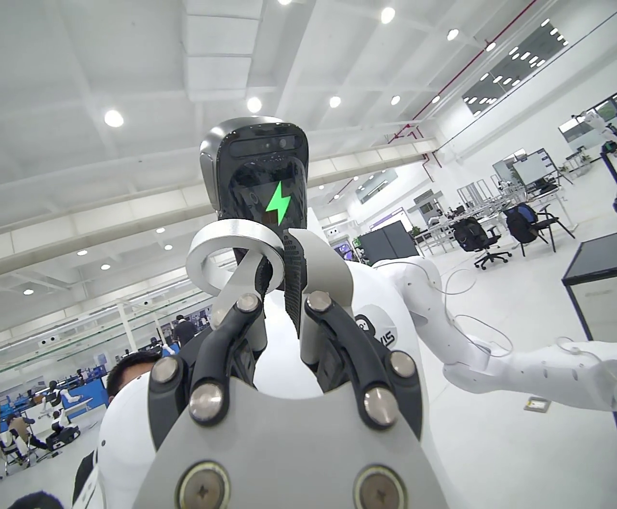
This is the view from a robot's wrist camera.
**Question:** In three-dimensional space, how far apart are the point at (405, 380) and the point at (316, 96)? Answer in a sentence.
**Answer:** The vector from the point at (405, 380) to the point at (316, 96) has a length of 544.5 centimetres.

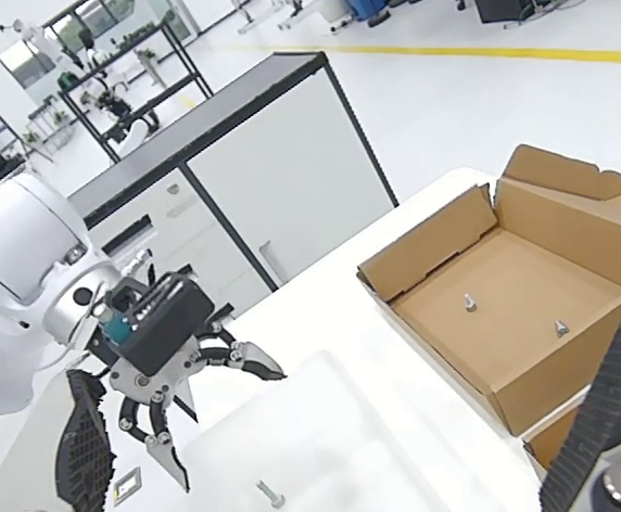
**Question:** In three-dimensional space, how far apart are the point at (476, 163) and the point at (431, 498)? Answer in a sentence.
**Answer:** The vector from the point at (476, 163) to the point at (431, 498) has a length of 216.6 centimetres.

